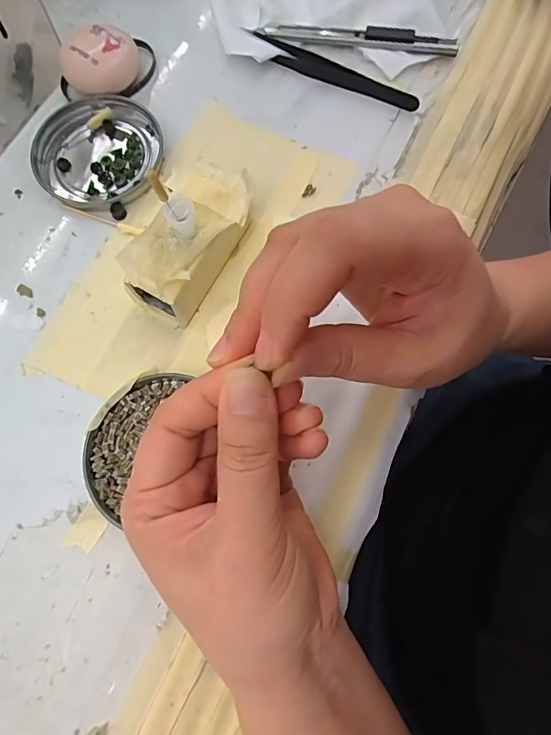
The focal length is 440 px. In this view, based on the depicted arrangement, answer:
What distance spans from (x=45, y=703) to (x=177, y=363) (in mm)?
169

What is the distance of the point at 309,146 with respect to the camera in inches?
10.81

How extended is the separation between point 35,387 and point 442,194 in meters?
0.261

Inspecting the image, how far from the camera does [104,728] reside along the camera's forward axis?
7.77 inches

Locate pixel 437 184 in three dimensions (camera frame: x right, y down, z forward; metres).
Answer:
(0.098, -0.111, 0.264)

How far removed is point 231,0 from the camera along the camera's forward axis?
11.80 inches

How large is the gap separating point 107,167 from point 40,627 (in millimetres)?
257

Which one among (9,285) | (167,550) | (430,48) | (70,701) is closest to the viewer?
(167,550)

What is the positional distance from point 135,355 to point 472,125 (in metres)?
0.247

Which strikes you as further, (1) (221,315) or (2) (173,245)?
(1) (221,315)

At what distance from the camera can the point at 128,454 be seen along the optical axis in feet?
0.734

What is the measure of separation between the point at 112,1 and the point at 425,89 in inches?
8.99

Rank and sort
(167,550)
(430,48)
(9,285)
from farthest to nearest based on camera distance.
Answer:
(430,48)
(9,285)
(167,550)

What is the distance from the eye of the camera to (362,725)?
6.79 inches

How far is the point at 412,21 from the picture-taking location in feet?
0.928

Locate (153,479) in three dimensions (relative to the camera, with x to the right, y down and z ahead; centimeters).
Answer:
(-4.4, 4.0, 15.5)

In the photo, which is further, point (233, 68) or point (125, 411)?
point (233, 68)

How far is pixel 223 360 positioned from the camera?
0.147 meters

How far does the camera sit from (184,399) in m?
0.151

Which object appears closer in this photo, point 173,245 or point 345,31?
point 173,245

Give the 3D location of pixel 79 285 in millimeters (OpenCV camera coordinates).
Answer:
(-115, -48, 255)

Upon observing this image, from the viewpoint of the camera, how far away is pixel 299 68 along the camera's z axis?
0.944 feet

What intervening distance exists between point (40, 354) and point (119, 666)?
16.3cm
